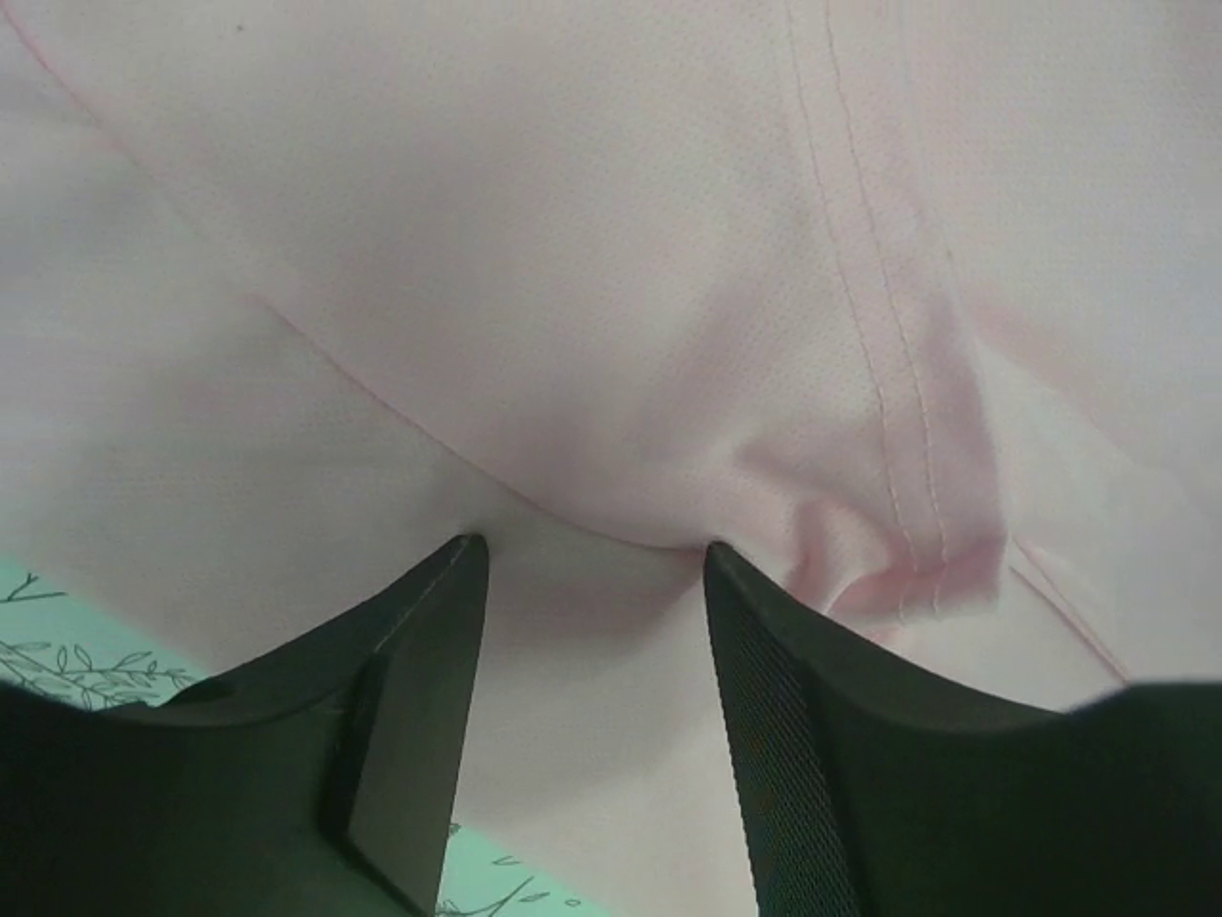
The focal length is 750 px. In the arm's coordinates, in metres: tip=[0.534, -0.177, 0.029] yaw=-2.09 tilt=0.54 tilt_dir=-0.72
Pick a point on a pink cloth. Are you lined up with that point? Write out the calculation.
Pink cloth: at (837, 287)
Spot straight below the gripper: (584, 534)
Error right in the image ≈ 0.048 m
Error up in the image ≈ 0.051 m
Image right, in the arm's axes = (cos(yaw), sin(yaw)) = (cos(-2.09), sin(-2.09)) = (-0.496, -0.868)
Image up, in the arm's axes = (-sin(yaw), cos(yaw)) = (0.868, -0.496)
Move = error right · image right + error up · image up = 0.048 · (-0.496, -0.868) + 0.051 · (0.868, -0.496) = (0.020, -0.067) m
Target = tip + move = (0.534, -0.177) + (0.020, -0.067) = (0.554, -0.244) m
Distance to move = √(0.020² + (-0.067)²) = 0.070 m
Lined up (within 0.02 m)? 0.070 ≥ 0.02, so no
